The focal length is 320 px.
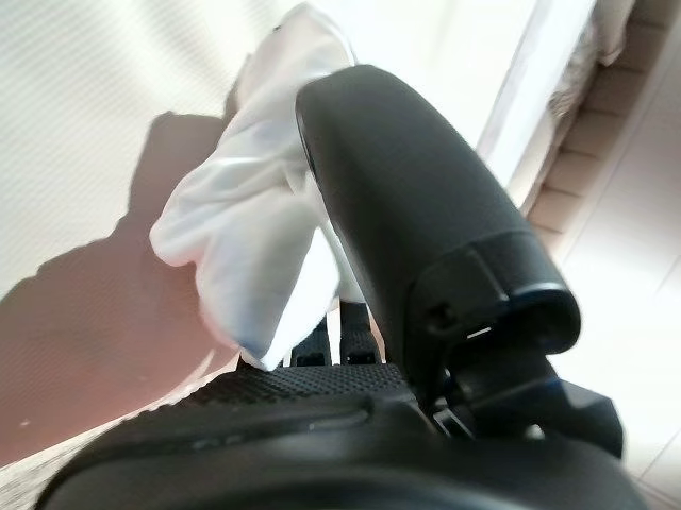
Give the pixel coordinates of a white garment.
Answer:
[251, 239]

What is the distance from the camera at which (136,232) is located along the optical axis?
6.67 inches

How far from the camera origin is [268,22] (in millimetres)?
165

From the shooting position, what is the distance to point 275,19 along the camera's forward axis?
166 mm
